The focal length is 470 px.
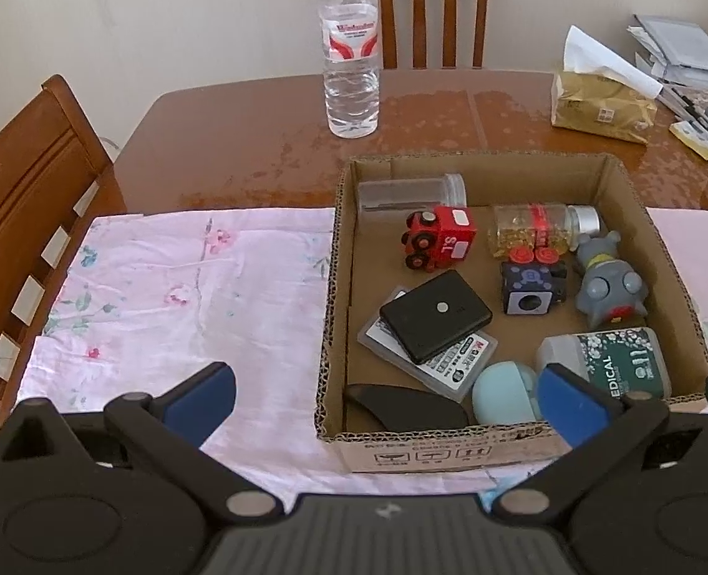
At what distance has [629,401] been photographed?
9.0cm

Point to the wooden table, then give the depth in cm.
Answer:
[244,150], 53.7 cm

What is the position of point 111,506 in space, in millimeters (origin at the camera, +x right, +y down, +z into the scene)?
(-36, 33, 57)

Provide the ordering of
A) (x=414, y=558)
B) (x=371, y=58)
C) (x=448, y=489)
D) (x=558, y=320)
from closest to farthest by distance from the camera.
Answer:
(x=414, y=558), (x=448, y=489), (x=558, y=320), (x=371, y=58)

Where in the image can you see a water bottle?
[351, 44]

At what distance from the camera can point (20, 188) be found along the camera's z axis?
17.92 inches

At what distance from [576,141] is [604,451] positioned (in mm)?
527

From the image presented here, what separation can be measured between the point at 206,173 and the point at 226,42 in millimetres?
919

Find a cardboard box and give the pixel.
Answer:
[668,269]

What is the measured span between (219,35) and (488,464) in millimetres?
1326

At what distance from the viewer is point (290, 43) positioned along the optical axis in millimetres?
1203

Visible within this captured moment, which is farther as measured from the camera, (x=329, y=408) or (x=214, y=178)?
(x=214, y=178)

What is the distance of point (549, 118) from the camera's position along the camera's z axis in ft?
1.746

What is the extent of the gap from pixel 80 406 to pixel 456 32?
3.961 ft

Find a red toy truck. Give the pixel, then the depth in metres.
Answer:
(440,237), 0.346 metres

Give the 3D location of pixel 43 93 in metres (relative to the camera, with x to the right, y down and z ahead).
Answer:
(-0.407, -0.239, 0.463)

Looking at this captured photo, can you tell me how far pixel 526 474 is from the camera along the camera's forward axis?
11.22 inches

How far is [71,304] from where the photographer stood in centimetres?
40.7

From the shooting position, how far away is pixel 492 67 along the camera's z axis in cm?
122.2

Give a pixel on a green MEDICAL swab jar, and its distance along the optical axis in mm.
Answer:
(612, 365), 265 mm

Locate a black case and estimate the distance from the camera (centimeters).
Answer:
(434, 315), 32.2 centimeters

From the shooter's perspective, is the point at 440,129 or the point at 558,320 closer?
the point at 558,320

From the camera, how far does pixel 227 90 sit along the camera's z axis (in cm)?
63.7
